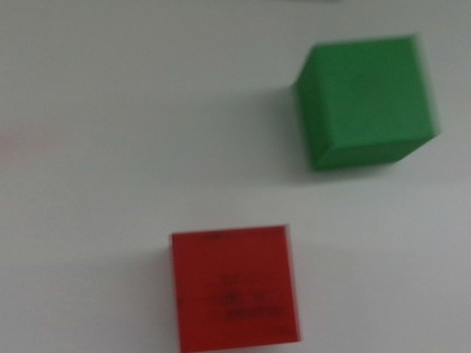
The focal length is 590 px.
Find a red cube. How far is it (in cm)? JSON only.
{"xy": [234, 290], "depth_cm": 23.7}
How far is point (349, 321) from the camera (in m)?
0.294
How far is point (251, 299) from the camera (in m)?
0.237
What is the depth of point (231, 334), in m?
0.236
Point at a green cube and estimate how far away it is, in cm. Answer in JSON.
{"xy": [366, 101], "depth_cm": 26.2}
